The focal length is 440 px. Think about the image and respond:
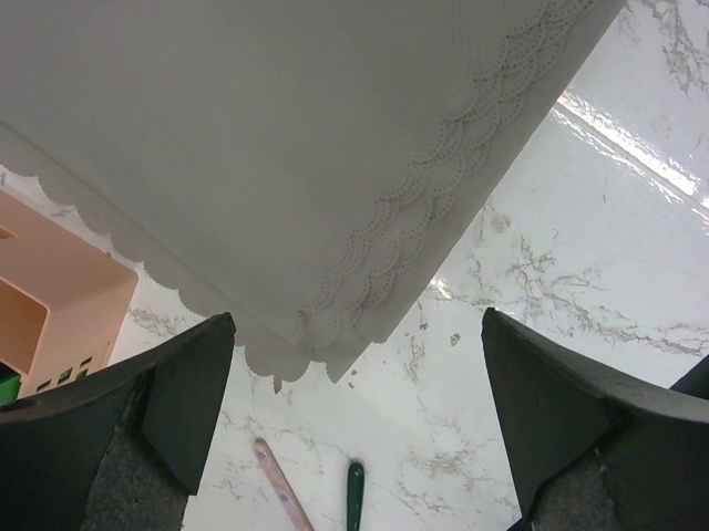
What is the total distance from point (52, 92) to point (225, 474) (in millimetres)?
359

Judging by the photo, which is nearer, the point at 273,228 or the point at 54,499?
the point at 54,499

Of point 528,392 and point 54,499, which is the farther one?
point 528,392

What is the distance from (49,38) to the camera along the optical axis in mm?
328

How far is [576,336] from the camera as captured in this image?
0.31 meters

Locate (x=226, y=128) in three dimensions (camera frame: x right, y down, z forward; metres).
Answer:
(-0.098, -0.101, 0.317)

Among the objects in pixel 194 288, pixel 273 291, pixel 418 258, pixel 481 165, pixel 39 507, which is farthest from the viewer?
pixel 194 288

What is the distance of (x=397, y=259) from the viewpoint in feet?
1.02

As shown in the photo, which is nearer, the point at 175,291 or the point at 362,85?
the point at 362,85

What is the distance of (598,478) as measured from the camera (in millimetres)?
76

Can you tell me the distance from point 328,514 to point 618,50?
1.402ft

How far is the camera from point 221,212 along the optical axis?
33.3 cm

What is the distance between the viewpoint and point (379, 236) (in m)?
0.31

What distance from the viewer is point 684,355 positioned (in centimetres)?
29.9

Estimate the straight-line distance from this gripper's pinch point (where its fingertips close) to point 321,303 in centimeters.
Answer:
18.3

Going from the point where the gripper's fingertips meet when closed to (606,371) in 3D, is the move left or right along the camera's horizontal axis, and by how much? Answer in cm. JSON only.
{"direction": "right", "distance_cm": 5.3}

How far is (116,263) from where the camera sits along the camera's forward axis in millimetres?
373

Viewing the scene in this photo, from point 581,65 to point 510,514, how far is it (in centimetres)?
34.2

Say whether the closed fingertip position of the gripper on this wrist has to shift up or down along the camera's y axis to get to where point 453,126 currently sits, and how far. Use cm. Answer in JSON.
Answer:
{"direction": "up", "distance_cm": 11.1}

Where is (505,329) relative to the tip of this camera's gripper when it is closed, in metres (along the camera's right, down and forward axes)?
(0.043, -0.001, -0.025)

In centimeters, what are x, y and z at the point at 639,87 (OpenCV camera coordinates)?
(17.3, -11.1, 26.6)

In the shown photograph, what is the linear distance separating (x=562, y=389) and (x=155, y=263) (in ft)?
1.15

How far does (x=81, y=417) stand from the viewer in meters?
0.07

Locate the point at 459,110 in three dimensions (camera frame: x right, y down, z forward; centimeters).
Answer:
(6.4, -10.2, 28.1)

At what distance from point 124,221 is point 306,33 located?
0.21 metres

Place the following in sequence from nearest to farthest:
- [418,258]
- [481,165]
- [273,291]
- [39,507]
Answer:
[39,507] < [481,165] < [418,258] < [273,291]

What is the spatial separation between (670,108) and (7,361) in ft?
1.56
